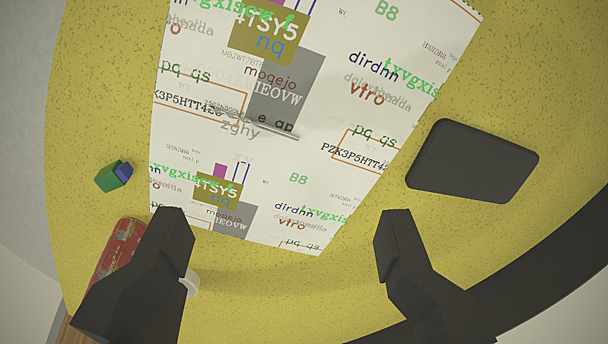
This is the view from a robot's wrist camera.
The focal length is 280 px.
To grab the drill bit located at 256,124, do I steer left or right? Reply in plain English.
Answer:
Should be left.
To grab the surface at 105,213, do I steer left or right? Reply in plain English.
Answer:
Should be left.
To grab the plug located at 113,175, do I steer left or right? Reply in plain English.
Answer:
Should be left.
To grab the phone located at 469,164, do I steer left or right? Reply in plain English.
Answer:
Should be right.
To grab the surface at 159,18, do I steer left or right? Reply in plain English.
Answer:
Should be left.
